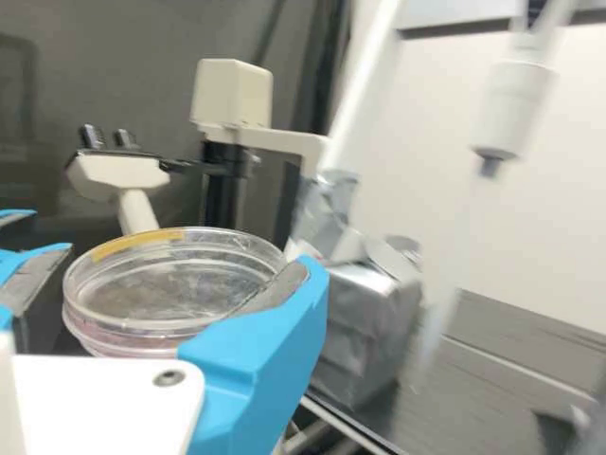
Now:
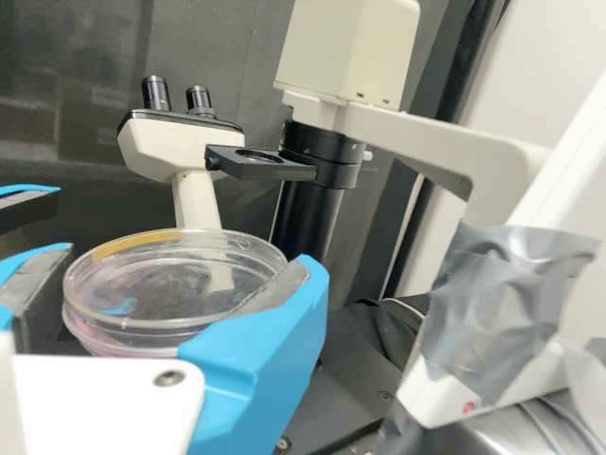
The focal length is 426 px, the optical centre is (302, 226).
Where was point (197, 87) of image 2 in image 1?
[121, 130]
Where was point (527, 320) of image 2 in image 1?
[331, 209]
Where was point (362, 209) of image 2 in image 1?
[264, 220]
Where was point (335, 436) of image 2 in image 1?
hidden
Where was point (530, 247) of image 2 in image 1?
[326, 177]
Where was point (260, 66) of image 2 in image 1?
[163, 112]
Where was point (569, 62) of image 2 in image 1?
[392, 90]
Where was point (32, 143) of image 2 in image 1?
out of view
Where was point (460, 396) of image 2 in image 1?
[310, 253]
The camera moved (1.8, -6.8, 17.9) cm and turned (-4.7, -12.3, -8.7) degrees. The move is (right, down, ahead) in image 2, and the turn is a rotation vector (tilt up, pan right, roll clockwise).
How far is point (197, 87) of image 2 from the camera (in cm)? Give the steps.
In image 1: (121, 130)
Lens distortion: small
Without the rotation = (121, 130) rotated by (4.7, 12.3, 8.7) degrees = (236, 81)
Parallax in x = 236 - 197 = 39 px
Pixels from centre = 236 - 302 = -66 px
Depth = (focal length * move right - pixels from centre * move ahead) / parallax = (426 * 1.8 - (-66) * 17.9) / 39 = (766.8 - (-1181.4)) / 39 = 1948.2 / 39 = 50.0 cm
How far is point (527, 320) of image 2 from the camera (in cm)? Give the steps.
In image 1: (331, 209)
Lens distortion: small
Without the rotation = (331, 209) rotated by (4.7, 12.3, 8.7) degrees = (431, 184)
Parallax in y = 184 - 320 = -136 px
Pixels from centre = 184 - 226 = -42 px
Depth = (focal length * move down - pixels from centre * move ahead) / parallax = (426 * (-6.8) - (-42) * 17.9) / (-136) = (-2896.8 - (-751.8)) / (-136) = -2145 / (-136) = 15.8 cm
